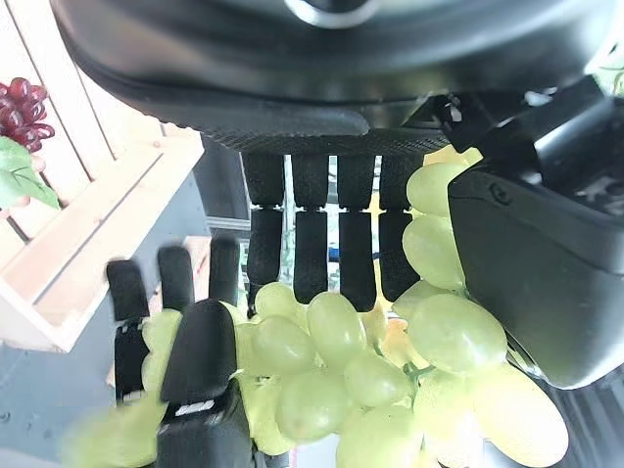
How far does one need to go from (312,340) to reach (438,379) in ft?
0.139

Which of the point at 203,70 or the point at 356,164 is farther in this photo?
the point at 356,164

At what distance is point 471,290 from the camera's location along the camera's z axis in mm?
81

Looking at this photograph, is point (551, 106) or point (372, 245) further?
point (372, 245)

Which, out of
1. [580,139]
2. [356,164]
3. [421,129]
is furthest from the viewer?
[356,164]

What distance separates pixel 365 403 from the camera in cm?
9.2

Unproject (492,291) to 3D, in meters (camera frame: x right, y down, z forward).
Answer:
(0.046, 0.014, 0.073)

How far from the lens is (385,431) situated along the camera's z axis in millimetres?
89

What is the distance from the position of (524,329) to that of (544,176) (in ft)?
0.125

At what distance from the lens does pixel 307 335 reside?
10.8cm

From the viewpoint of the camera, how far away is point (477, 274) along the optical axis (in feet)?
0.245

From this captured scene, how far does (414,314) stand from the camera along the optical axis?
0.289 feet

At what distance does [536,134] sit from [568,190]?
11 mm

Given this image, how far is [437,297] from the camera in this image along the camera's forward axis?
8.6 cm

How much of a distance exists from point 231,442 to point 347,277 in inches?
2.82

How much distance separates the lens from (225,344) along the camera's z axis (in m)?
0.099

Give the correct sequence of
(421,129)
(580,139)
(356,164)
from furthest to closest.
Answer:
1. (356,164)
2. (421,129)
3. (580,139)

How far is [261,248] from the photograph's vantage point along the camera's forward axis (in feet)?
0.469

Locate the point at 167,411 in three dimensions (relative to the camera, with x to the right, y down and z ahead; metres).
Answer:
(-0.043, 0.053, 0.090)

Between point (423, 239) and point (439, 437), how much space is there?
0.059 m

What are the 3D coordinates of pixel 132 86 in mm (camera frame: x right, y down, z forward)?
(-31, -26, 56)

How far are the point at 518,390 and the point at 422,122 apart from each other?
74 millimetres

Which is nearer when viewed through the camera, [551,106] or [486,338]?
[551,106]
